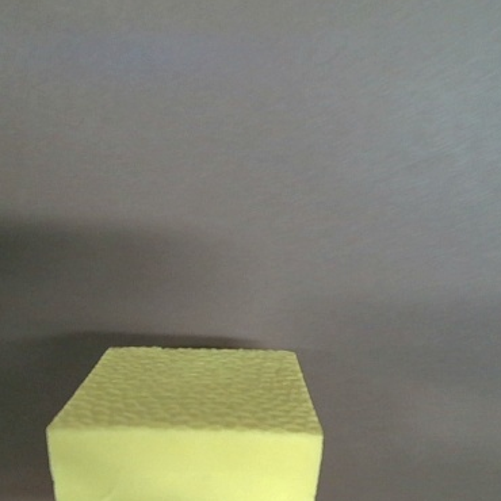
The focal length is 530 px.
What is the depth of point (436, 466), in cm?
20.5
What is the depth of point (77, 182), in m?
0.193
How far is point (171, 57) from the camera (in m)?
0.182
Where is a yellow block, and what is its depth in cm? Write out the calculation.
Pixel: (183, 450)
Edges: (54, 487), (316, 487)
Size in the image = 316 - 54 = 262 px
Physical size ≈ 5.7 cm
Distance from the camera = focal length * physical size / size in the image = 530 * 5.7 / 262 = 11.5 cm
